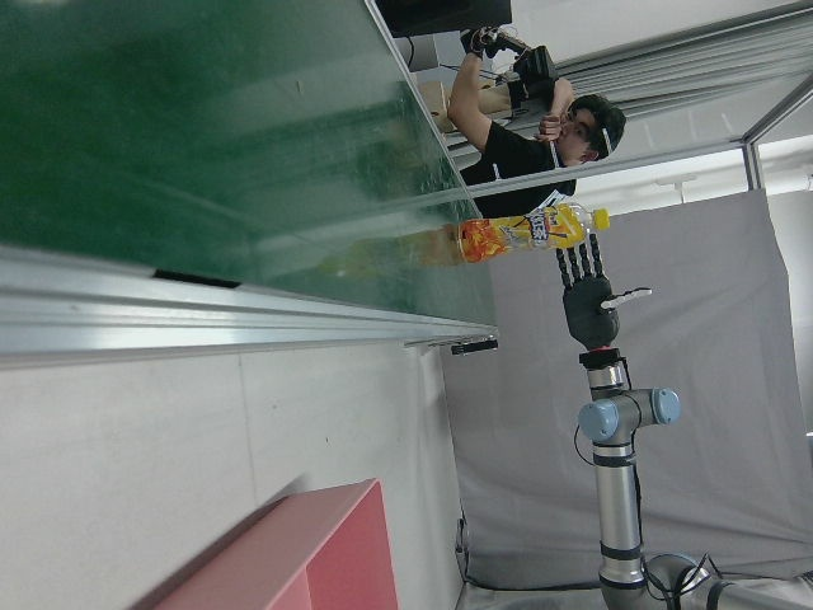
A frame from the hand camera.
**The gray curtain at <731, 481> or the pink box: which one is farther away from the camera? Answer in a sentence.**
Of the gray curtain at <731, 481> and the pink box, the more distant from the viewpoint is the gray curtain.

